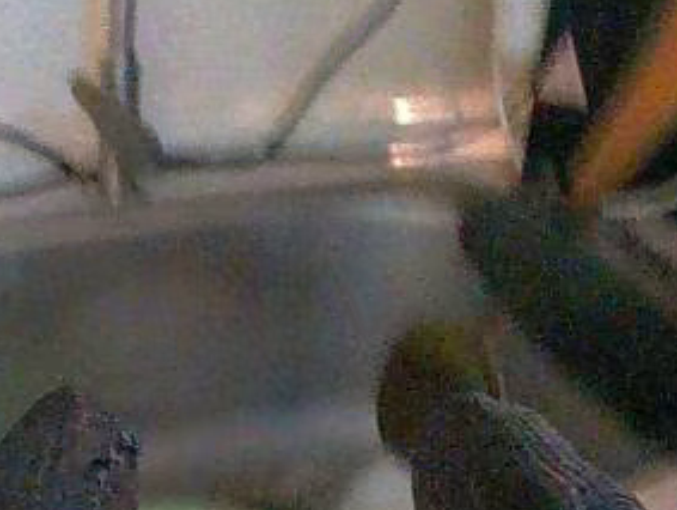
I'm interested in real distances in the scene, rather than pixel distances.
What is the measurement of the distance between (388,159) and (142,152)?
0.271 meters

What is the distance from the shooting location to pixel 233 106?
2.414 ft

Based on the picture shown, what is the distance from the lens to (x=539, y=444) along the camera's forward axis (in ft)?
0.289

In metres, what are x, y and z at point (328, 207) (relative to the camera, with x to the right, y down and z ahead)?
(-0.008, -0.031, 0.676)

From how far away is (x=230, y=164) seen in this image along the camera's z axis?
0.727 meters

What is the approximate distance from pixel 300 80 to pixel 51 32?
21.6 centimetres

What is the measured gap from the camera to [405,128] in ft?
2.772

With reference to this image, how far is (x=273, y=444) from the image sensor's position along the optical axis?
0.674 metres

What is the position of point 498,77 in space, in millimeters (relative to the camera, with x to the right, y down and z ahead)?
(119, -132, 785)

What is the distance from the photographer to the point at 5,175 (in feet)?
1.970

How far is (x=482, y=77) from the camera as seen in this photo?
0.899 m

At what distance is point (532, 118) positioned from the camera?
758 millimetres

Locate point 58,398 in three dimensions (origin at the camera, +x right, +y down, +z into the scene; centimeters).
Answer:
(-2.9, 1.5, 9.6)

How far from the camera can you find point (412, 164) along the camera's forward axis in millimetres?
806
